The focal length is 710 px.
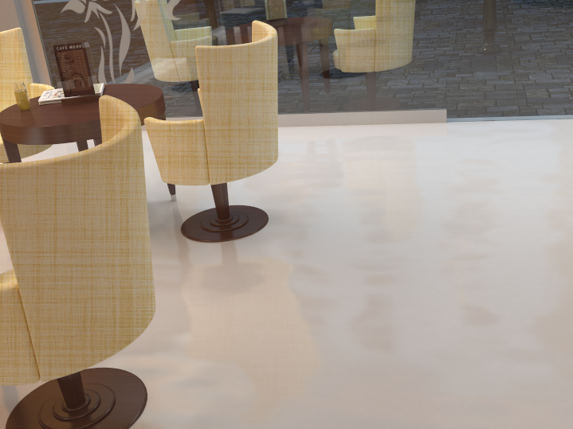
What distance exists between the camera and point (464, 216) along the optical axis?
3.63m

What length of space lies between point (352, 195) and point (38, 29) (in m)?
3.18

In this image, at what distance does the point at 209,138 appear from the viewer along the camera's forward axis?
331 cm

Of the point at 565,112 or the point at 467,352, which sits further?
the point at 565,112

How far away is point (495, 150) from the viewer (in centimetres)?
452

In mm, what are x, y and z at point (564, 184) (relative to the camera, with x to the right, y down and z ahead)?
(1542, -168, 3877)

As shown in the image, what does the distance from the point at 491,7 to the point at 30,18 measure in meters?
3.53

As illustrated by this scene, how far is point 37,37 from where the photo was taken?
18.8ft

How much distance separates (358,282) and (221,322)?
626 millimetres

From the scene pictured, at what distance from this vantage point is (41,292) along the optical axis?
6.26 ft

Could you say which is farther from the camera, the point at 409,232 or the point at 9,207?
the point at 409,232

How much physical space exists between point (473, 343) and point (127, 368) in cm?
130

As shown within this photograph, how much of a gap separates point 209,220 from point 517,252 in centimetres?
164

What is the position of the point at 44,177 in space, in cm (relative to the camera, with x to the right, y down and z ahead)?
(-60, -9, 178)

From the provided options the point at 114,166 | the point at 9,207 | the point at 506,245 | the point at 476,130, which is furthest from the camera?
the point at 476,130

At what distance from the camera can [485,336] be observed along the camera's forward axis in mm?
2616

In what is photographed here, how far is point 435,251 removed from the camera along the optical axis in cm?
329

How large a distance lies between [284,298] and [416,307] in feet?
1.86

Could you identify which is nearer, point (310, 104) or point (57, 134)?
point (57, 134)

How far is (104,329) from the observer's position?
207cm

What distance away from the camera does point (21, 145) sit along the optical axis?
4153 mm

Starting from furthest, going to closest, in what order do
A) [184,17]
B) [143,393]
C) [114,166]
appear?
1. [184,17]
2. [143,393]
3. [114,166]

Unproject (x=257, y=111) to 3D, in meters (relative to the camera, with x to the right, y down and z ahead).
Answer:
(-0.14, -0.49, 3.37)
